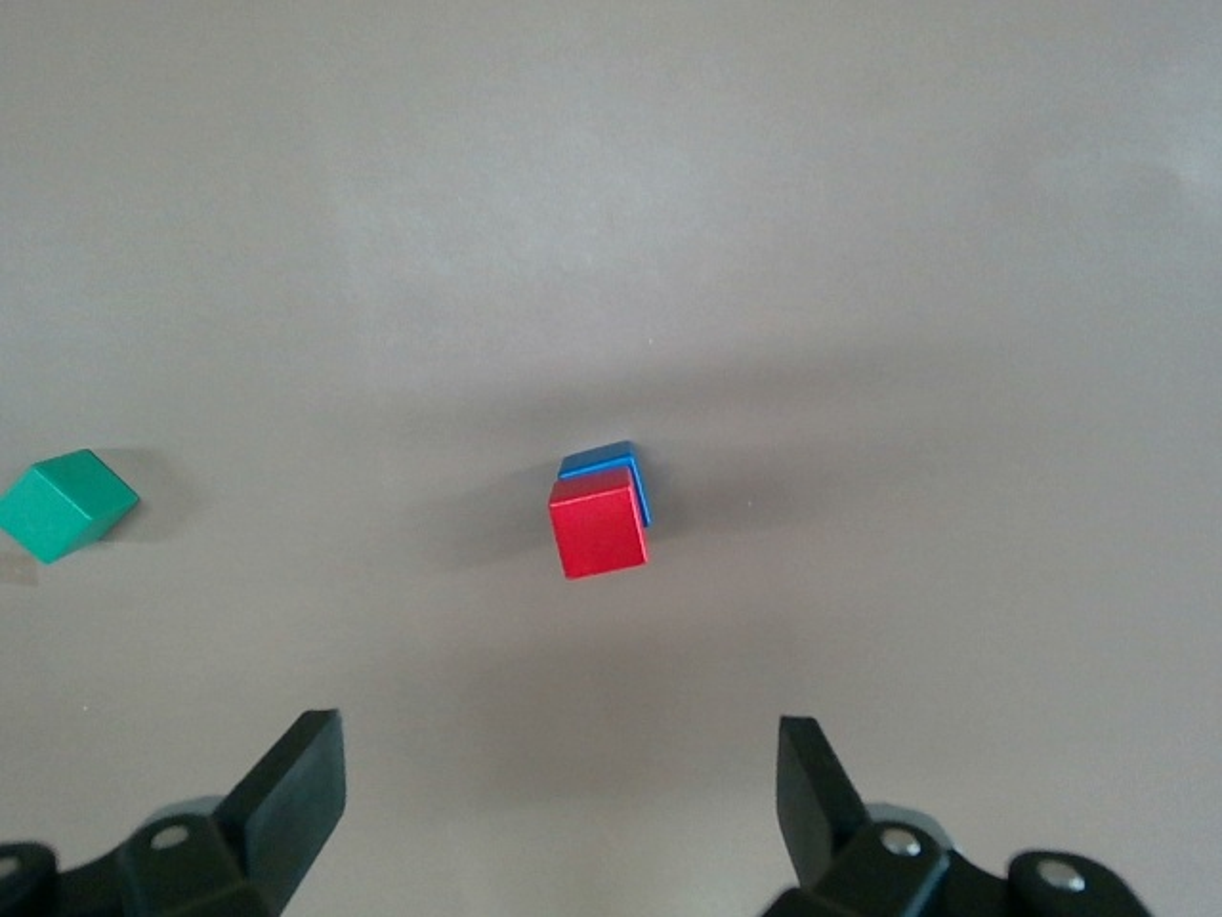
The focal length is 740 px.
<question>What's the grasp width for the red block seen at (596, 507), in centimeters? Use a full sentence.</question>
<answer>The physical width of the red block seen at (596, 507) comes out to 5.0cm.</answer>
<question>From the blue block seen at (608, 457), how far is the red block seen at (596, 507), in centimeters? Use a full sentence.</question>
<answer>A straight line from the blue block seen at (608, 457) to the red block seen at (596, 507) would be 6.1cm long.</answer>
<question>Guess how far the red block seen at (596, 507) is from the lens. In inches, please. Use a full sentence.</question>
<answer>The red block seen at (596, 507) lies at roughly 16.7in from the camera.</answer>
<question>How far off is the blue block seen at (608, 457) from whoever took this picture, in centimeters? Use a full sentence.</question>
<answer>The range from the camera to the blue block seen at (608, 457) is 47.8cm.</answer>
